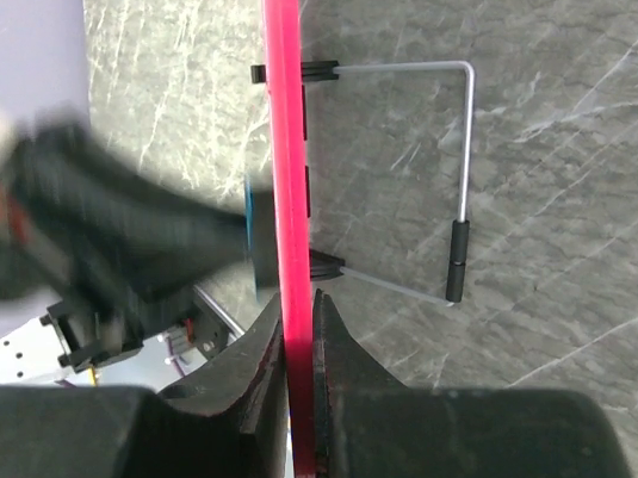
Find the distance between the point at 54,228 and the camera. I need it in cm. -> It's roughly 20.5 cm from the lens.
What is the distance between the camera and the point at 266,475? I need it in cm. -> About 7.1 cm from the camera.
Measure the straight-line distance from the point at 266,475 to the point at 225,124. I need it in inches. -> I'd say 15.8 in.
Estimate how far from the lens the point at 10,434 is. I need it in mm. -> It's roughly 32 mm from the lens.
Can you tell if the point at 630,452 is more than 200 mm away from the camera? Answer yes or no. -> yes
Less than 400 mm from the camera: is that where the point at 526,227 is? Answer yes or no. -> yes
